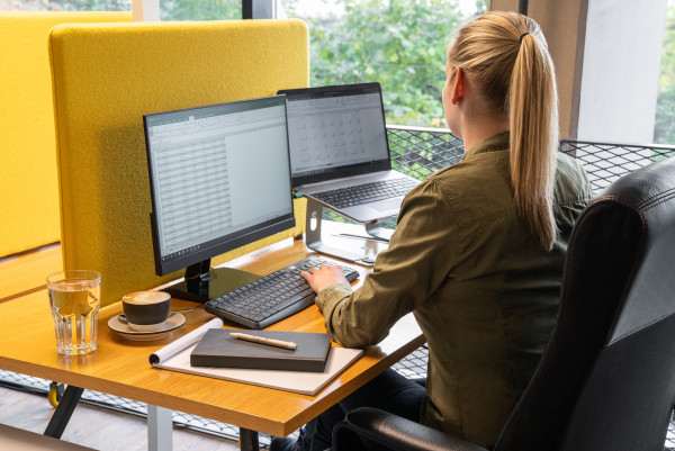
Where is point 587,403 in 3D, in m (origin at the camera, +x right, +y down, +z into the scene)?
(0.28, 0.20, 0.91)

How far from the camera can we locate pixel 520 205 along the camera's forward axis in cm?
114

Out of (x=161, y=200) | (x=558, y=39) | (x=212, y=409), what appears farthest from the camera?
(x=558, y=39)

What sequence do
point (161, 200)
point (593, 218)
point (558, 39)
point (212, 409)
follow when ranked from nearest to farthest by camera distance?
point (593, 218)
point (212, 409)
point (161, 200)
point (558, 39)

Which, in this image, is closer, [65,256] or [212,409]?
[212,409]

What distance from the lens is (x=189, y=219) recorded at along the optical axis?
1.42 metres

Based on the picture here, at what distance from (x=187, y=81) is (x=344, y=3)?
383 centimetres

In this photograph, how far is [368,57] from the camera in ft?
17.6

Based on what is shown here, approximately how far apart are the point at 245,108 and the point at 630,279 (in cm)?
89

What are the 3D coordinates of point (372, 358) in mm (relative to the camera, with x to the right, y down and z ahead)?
(54, 204, 1236)

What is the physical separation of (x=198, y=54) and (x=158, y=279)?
0.45m

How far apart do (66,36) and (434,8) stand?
13.2 ft

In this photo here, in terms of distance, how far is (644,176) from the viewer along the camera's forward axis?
85 centimetres

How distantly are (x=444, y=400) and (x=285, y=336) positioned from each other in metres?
0.26

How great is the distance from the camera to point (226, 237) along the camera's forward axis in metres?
1.51

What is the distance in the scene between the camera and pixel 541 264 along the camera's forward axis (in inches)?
45.4

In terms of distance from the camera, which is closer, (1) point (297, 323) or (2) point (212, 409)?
(2) point (212, 409)

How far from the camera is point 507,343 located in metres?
1.15

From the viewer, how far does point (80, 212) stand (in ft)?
4.46

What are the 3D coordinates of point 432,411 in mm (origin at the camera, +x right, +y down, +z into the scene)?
(146, 285, 1235)

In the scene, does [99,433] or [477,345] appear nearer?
[477,345]

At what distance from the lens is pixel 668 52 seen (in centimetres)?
268

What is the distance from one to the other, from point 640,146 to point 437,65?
3576mm
